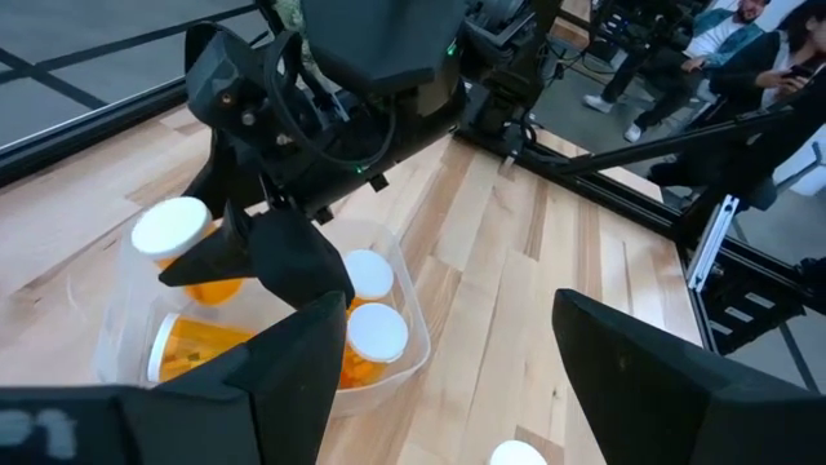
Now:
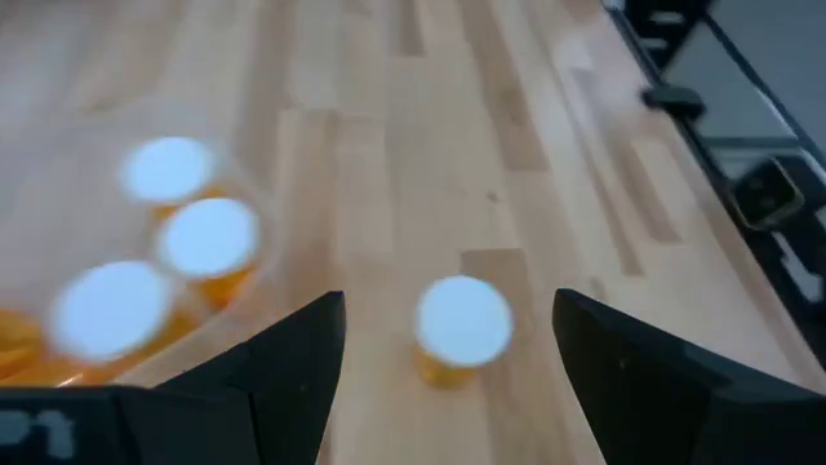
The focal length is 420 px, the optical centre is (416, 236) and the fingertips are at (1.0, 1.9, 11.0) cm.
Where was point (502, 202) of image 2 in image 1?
[560, 400]
